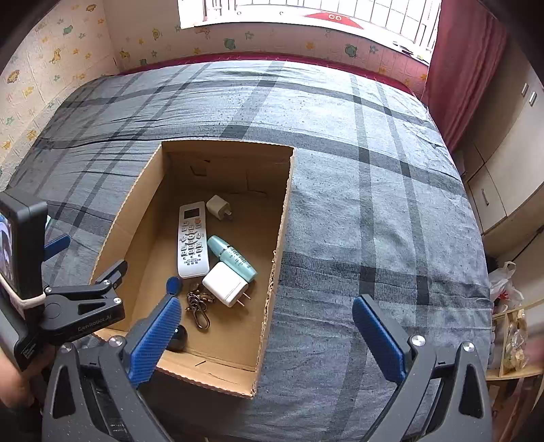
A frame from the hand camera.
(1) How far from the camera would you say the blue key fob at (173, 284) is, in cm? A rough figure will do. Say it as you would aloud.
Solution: Twenty-nine centimetres.
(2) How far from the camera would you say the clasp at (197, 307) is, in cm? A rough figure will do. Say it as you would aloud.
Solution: Twenty-seven centimetres.
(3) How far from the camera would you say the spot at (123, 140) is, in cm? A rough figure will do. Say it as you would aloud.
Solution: Forty-seven centimetres.
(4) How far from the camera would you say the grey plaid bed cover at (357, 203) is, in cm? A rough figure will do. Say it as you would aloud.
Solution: Thirty-six centimetres.
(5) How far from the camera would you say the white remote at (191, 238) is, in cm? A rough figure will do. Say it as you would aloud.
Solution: Thirty centimetres.
